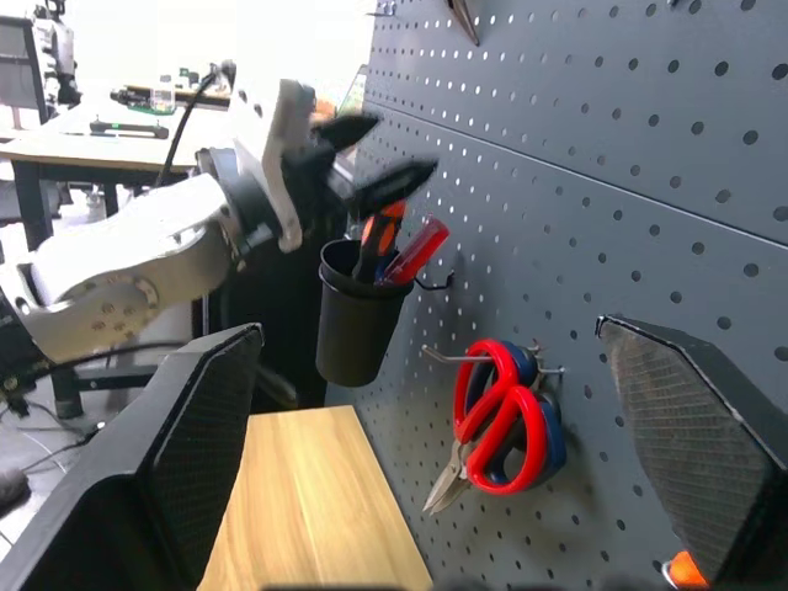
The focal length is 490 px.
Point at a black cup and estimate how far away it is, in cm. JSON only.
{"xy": [360, 313], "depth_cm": 40.8}
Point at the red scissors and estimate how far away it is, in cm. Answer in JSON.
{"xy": [483, 427], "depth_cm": 29.9}
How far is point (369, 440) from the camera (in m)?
0.604
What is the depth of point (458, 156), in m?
0.392
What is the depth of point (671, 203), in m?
0.216
